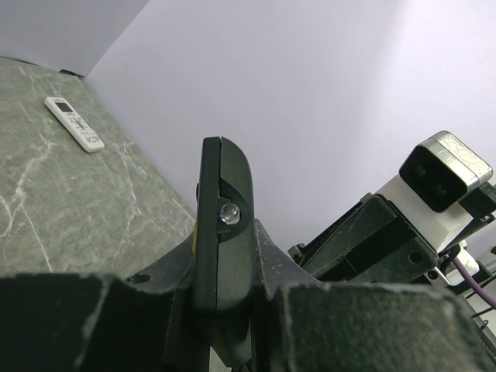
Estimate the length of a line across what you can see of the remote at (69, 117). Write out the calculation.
Actual size ~ 13.5 cm
Opposite edges: (51, 97), (97, 150)
Size in pixels = sqrt((97 - 51)**2 + (150 - 97)**2) = 70 px
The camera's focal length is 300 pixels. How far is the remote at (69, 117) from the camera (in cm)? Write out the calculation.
Depth = focal length * actual size / size in pixels = 300 * 13.5 / 70 = 57.9 cm
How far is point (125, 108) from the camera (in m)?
0.804
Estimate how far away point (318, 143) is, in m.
0.744
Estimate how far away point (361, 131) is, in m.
0.723
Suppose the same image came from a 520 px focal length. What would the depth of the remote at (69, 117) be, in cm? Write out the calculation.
Depth = focal length * actual size / size in pixels = 520 * 13.5 / 70 = 100.3 cm
